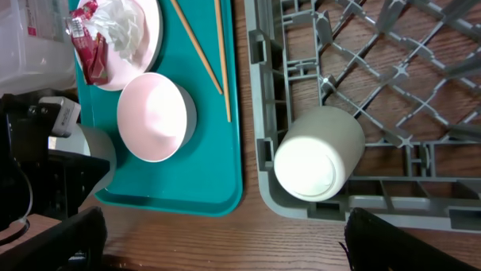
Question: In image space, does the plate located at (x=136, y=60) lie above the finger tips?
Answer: yes

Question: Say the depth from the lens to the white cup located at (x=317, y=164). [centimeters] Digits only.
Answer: 19.6

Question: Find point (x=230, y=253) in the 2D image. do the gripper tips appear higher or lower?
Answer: higher

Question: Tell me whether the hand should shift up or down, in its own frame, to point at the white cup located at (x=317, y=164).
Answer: down

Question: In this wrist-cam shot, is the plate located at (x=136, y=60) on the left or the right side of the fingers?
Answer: left

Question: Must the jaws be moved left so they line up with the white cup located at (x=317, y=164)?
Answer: no

